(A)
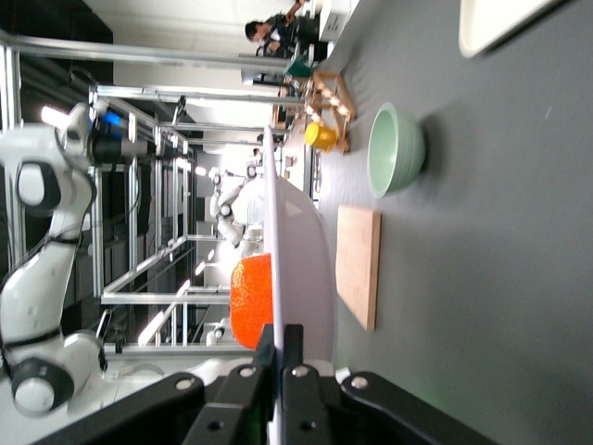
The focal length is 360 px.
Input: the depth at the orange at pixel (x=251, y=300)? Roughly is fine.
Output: 20 cm.
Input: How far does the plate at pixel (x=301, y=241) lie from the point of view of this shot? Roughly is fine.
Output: 18 cm.
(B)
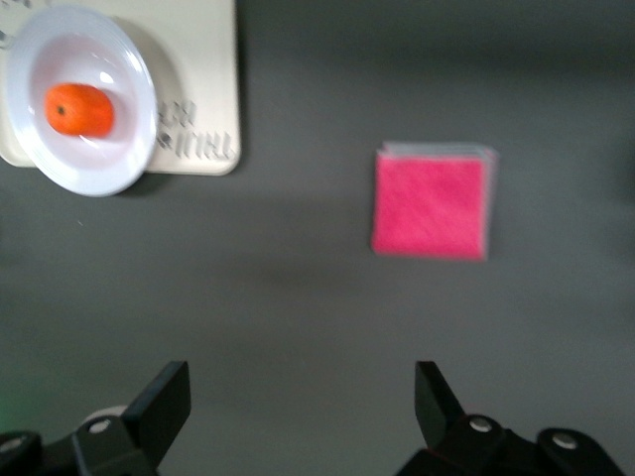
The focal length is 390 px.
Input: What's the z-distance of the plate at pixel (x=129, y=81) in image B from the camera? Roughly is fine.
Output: 47 cm.
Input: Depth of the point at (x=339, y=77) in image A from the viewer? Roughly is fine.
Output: 105 cm.
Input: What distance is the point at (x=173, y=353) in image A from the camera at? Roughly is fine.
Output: 148 cm.
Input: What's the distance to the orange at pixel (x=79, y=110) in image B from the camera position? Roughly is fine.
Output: 44 cm.
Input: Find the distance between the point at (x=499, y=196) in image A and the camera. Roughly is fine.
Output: 35 cm.
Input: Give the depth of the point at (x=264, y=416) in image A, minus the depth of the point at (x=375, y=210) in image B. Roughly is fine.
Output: -32 cm.
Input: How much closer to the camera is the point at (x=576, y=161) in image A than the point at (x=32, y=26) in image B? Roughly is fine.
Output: 19 cm.
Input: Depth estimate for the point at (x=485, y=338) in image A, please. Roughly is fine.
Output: 36 cm.
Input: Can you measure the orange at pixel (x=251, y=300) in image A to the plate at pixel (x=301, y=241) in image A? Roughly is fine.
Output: 5 cm.
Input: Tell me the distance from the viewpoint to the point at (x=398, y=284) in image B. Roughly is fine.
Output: 46 cm.
